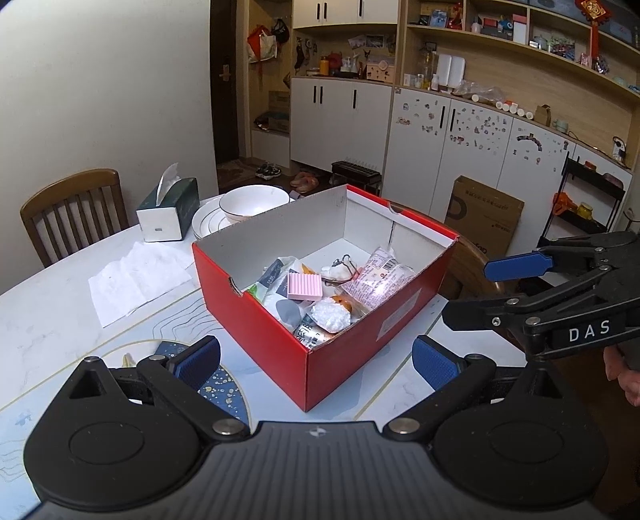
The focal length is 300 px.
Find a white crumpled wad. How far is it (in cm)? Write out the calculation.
Pixel: (331, 315)
Edges: (319, 326), (342, 304)
Size in the image = √((342 − 319)² + (326 − 304)²) = 32 px
Real size ≈ 3.8 cm
Depth = focal length × real size / size in the image = 300 × 3.8 / 32 = 35.6 cm
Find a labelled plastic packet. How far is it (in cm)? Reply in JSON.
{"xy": [378, 276], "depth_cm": 34.6}
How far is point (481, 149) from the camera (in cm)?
149.3
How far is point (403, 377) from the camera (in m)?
0.32
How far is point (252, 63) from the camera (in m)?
2.47
